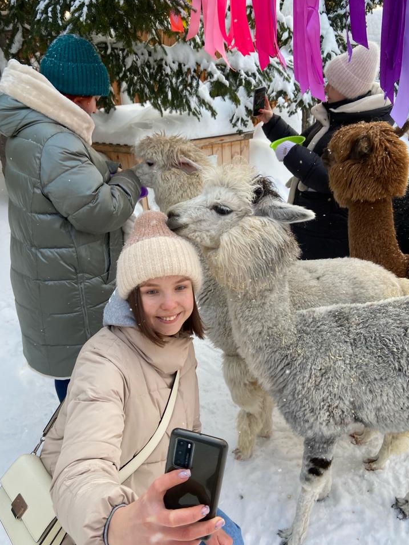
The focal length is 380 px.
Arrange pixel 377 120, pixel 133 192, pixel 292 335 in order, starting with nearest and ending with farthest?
pixel 292 335
pixel 133 192
pixel 377 120

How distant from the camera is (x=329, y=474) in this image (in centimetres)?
196

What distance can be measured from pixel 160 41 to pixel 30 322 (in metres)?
2.99

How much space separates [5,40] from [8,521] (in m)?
5.63

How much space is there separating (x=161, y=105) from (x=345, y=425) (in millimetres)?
3912

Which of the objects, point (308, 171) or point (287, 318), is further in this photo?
point (308, 171)

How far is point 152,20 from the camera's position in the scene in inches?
119

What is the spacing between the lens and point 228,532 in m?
1.45

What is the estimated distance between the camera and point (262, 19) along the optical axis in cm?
178

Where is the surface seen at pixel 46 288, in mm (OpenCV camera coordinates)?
(-794, 80, 1929)

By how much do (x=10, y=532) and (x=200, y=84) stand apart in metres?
4.57

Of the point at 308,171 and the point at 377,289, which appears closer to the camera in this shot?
the point at 377,289

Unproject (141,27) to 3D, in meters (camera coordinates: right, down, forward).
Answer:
(-0.50, -1.92, 2.98)

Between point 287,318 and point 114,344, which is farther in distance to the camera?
point 287,318

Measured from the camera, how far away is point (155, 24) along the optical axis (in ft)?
10.2

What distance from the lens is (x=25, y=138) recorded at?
174 centimetres

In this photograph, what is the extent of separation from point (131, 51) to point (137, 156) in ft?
6.52

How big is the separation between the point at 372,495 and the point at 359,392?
996mm

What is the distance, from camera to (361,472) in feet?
7.37

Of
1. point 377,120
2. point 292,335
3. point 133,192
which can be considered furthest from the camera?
point 377,120

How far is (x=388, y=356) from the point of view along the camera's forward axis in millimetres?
1502

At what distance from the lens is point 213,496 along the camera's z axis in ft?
2.64

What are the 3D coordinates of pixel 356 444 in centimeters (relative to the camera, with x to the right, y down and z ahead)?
(96, 109, 244)
